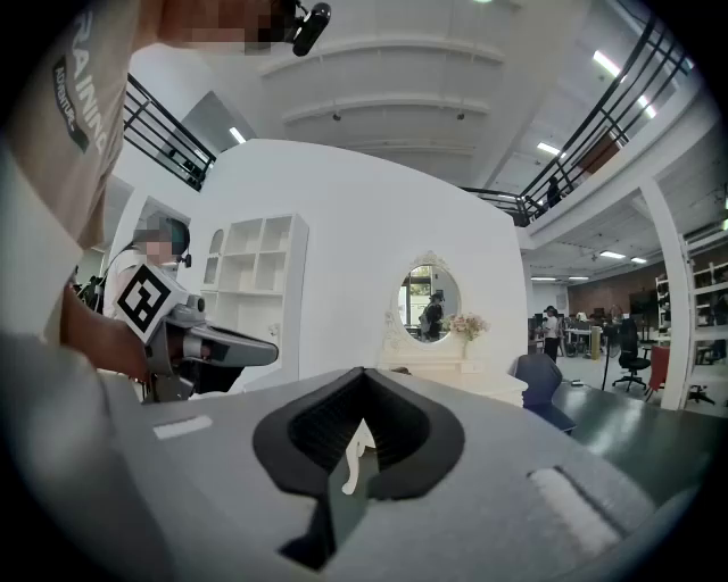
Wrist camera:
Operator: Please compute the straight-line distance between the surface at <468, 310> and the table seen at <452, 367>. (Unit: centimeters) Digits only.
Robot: 40.8
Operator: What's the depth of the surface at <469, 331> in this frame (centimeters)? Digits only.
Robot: 98.7
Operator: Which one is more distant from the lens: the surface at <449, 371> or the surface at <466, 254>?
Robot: surface at <466, 254>
